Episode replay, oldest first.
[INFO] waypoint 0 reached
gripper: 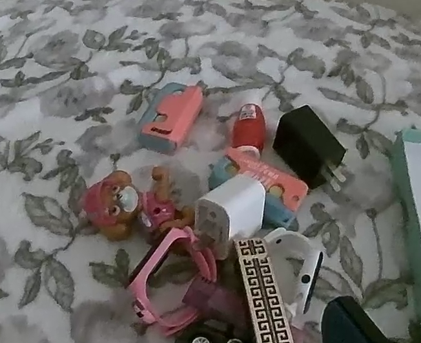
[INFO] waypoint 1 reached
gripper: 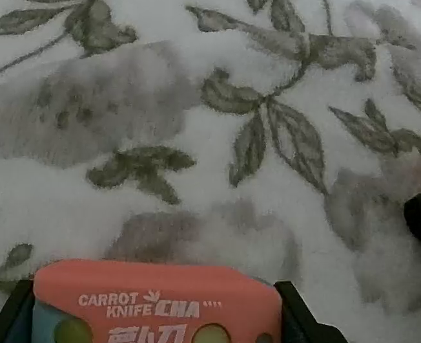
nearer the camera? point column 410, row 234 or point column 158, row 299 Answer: Point column 158, row 299
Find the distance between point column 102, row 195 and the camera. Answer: About 5.0 inches
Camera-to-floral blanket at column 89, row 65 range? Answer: About 5.4 inches
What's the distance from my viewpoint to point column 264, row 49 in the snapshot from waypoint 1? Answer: About 6.3 inches
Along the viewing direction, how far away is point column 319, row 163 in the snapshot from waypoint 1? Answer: About 6.0 inches
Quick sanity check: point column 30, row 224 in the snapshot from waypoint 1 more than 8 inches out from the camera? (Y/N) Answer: N
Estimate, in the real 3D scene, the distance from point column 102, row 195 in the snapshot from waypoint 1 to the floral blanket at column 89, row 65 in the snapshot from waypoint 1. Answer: About 1.9 inches
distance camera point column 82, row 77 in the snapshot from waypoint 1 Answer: About 5.3 inches
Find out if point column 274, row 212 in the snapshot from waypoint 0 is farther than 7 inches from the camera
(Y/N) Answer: Y
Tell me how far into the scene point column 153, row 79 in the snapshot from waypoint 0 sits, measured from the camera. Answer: About 15.1 inches
